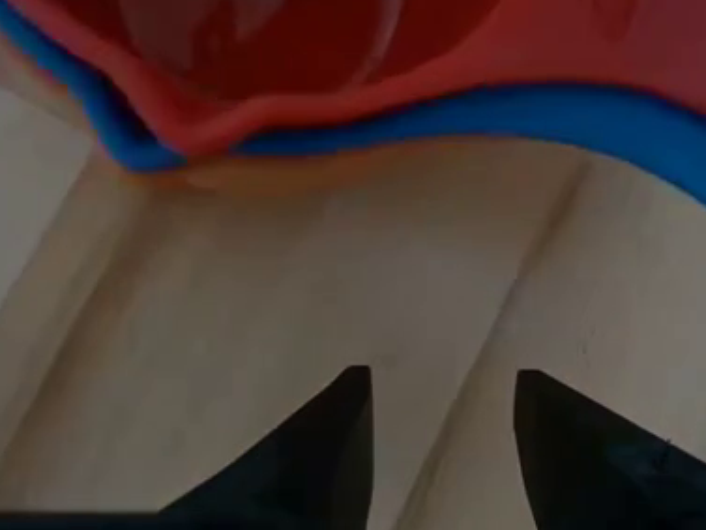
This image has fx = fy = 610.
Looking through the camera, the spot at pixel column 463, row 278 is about 140 millimeters away.
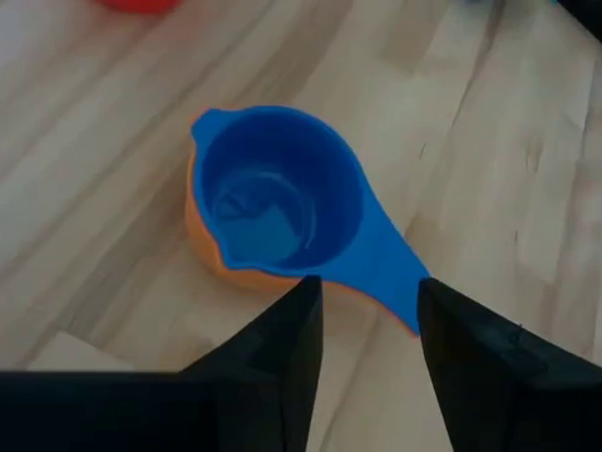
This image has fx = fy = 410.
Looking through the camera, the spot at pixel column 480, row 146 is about 322 millimeters away.
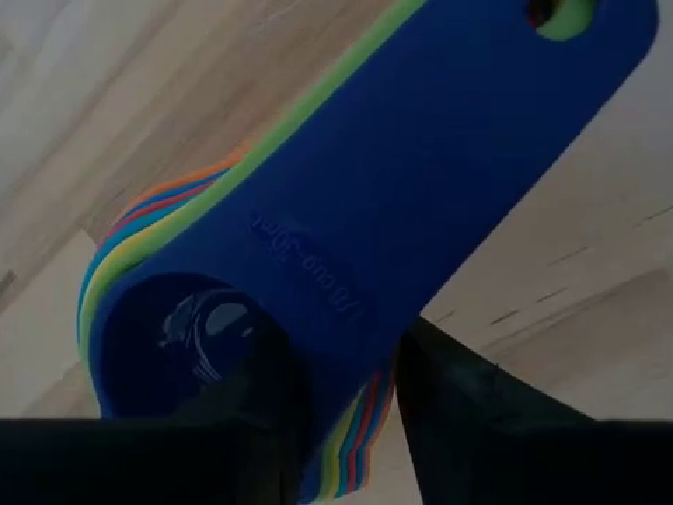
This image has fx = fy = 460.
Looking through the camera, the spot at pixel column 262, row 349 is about 81 millimeters away.
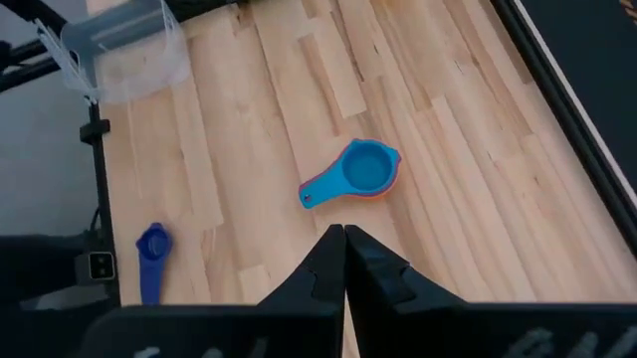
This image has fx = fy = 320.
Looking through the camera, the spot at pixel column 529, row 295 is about 423 millimeters away.
